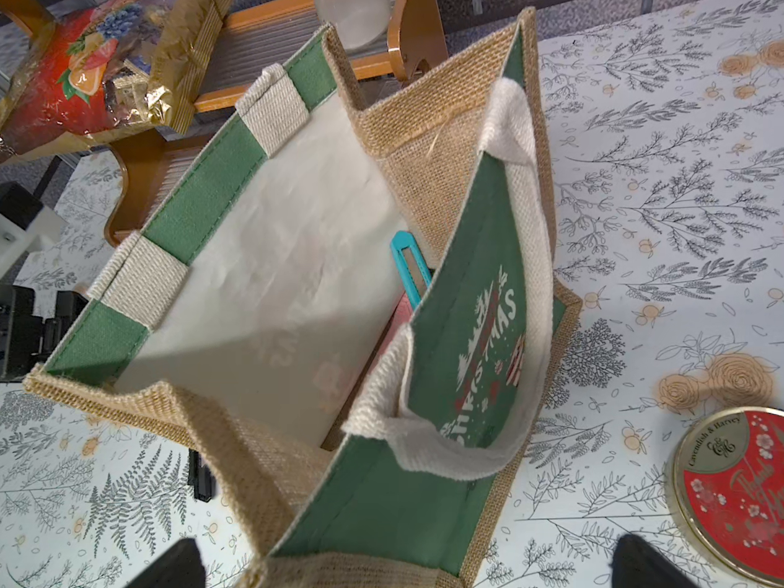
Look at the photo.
How far does the coarse tan burlap pouch sit from the gripper fingertips in cm? Tell me briefly.

My estimate: 25.8 centimetres.

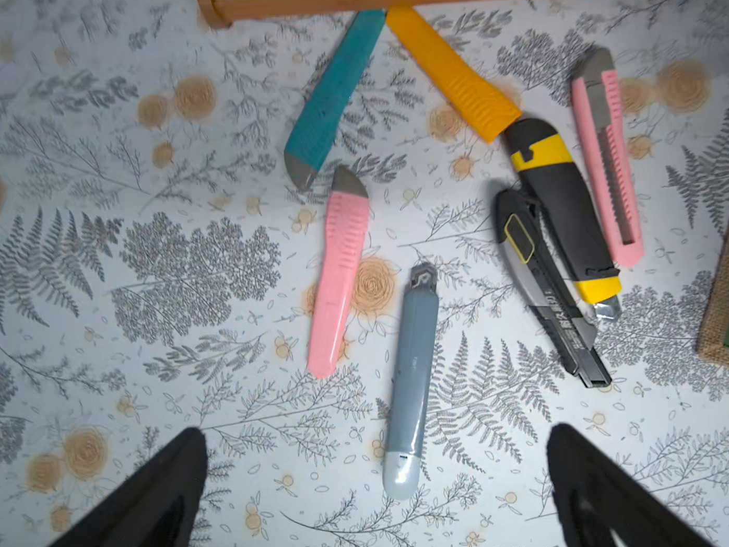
How far does the slim pink knife at x=348, y=209 sit from the gripper fingertips in cm? Tell me briefly.

My estimate: 20.3 centimetres.

